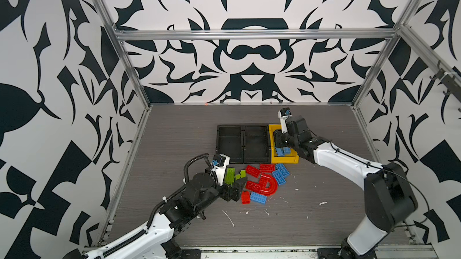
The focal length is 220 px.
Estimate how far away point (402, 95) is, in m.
0.940
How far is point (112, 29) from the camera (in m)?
0.920
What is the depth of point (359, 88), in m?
1.211
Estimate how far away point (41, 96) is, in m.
0.614
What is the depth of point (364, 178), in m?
0.484
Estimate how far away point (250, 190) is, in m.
0.901
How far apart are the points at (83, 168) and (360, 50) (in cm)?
125.3
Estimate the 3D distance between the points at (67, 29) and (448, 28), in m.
1.242
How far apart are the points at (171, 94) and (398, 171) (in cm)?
108.2
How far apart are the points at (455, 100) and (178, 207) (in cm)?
87.4
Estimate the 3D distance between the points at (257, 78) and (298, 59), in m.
0.224
